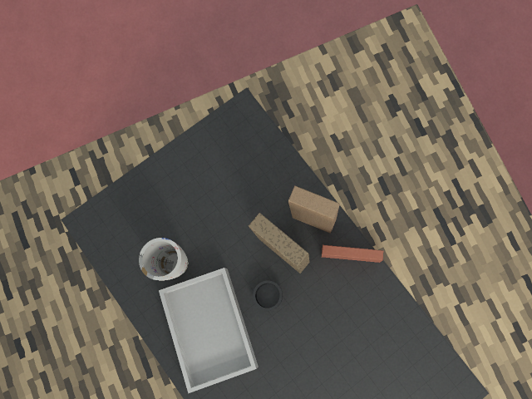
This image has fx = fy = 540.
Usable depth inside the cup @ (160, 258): 8 cm
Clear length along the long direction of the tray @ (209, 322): 14 cm
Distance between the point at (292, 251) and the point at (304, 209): 6 cm
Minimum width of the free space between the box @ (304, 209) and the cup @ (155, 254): 16 cm
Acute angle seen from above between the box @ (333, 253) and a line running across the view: 6 deg
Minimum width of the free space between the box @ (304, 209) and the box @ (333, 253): 2 cm
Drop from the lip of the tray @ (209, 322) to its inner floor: 2 cm
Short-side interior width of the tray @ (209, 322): 9 cm
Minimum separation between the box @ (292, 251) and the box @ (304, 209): 3 cm
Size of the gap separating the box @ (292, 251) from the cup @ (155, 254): 10 cm
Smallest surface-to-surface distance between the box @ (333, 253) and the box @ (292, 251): 2 cm
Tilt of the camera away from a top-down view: 12 deg
